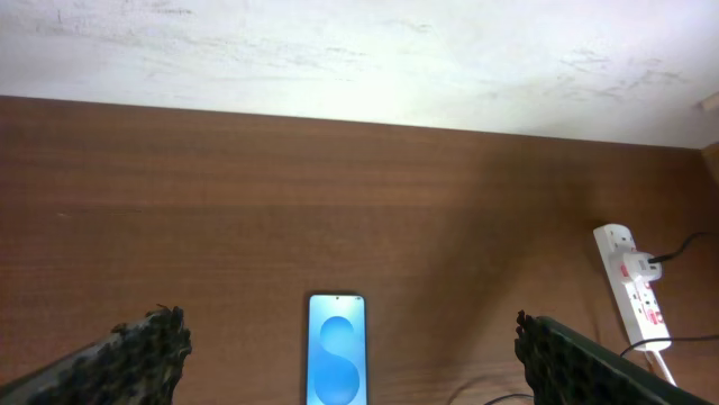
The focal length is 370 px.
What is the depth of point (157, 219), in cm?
46.2
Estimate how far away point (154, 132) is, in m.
0.506
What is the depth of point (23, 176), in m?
0.438
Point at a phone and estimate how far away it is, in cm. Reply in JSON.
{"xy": [335, 330], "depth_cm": 46.1}
